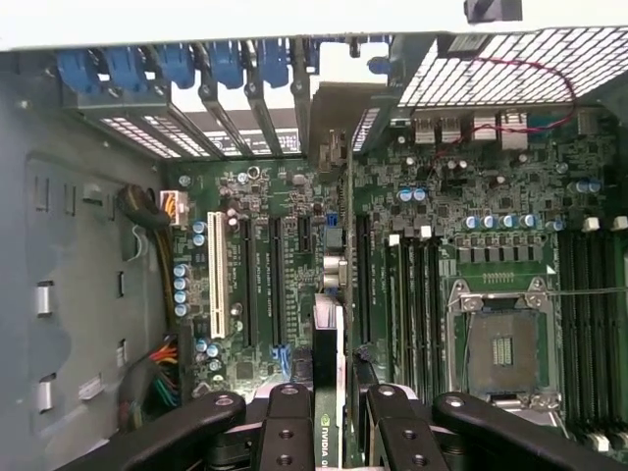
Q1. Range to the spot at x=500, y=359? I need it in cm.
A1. It's roughly 27.1cm from the lens.

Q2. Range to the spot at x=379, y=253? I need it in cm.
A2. It's roughly 27.3cm from the lens.

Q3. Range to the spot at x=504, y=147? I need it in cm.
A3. It's roughly 24.6cm from the lens.

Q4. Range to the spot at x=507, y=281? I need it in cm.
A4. It's roughly 27.3cm from the lens.

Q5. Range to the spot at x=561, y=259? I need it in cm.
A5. It's roughly 27.2cm from the lens.

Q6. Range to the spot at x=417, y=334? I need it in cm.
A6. It's roughly 27.1cm from the lens.

